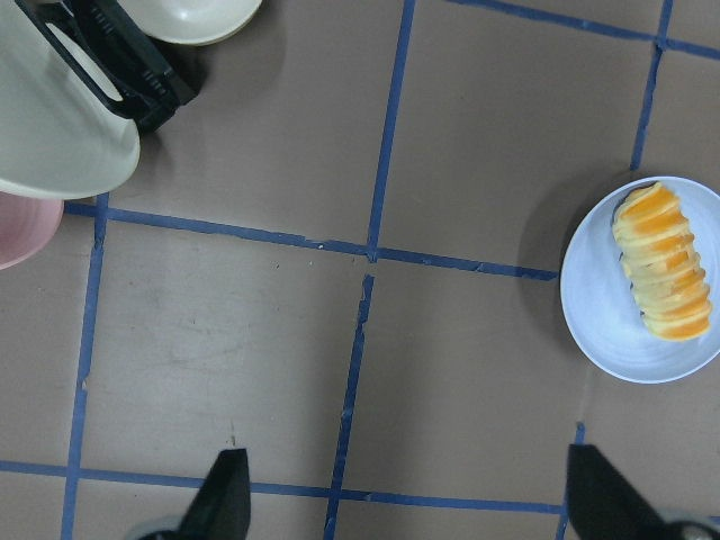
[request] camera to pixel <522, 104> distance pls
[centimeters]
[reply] 48.8 centimeters.
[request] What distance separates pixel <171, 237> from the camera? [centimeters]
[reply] 46.4 centimeters.
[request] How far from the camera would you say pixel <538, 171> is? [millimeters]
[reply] 497 millimeters.
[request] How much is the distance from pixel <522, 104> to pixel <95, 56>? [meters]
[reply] 0.371 meters.
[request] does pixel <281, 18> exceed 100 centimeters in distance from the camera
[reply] No.
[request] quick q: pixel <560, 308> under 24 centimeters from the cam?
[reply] No.
